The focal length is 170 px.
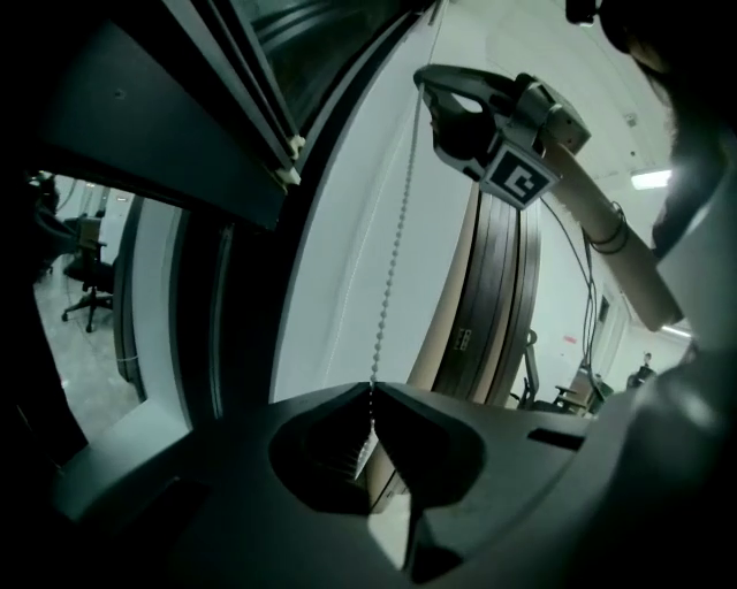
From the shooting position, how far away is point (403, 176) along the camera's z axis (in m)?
0.268

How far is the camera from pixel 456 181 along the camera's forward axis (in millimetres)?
272

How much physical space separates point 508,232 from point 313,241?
57.6 cm

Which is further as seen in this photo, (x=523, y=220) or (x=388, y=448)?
(x=523, y=220)

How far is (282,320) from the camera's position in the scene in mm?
270

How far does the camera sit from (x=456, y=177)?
27.1 cm

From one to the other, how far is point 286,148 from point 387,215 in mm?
179

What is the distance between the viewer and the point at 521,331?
1.691 feet

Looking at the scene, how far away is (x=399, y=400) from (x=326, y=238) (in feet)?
0.824

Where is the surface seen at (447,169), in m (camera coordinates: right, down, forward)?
(0.148, -0.235, 0.266)

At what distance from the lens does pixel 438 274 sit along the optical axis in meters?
0.302

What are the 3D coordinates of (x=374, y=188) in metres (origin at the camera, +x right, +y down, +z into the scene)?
(0.012, -0.181, 0.266)

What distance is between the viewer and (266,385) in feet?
0.918

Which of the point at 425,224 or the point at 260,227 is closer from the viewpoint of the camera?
the point at 260,227

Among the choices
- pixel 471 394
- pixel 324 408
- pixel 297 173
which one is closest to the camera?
pixel 324 408

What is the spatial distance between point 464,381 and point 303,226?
537mm

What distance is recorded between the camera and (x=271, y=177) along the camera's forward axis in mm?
180
